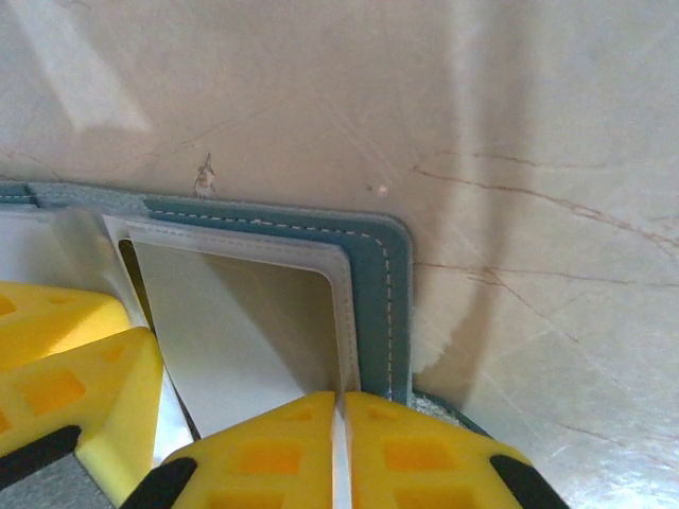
### Range to point (48, 328)?
A: 2.0 inches
B: 4.0 inches
B

### Give me the depth of point (588, 368).
A: 2.7 inches
B: 4.1 inches
A

### Please tell me the depth of point (198, 144) as seen from the camera.
A: 4.5 inches
B: 3.2 inches
C: 6.3 inches
B

### How far does the camera sit from point (25, 75)?
A: 3.6 inches
B: 5.3 inches
C: 7.9 inches
A

